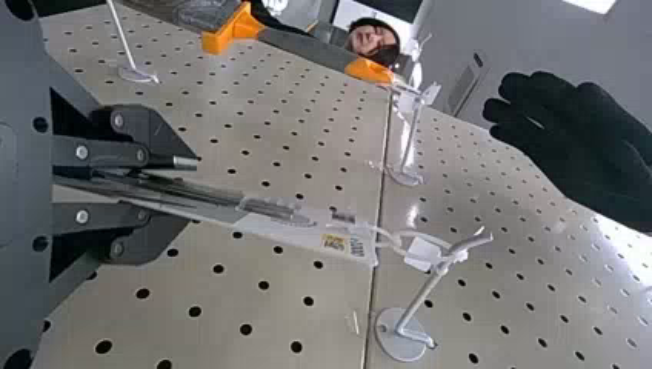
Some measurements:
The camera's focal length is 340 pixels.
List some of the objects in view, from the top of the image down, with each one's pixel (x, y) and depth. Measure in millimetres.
white metal pegboard hook: [129, 71], 325 mm
white metal pegboard hook: [399, 332], 202 mm

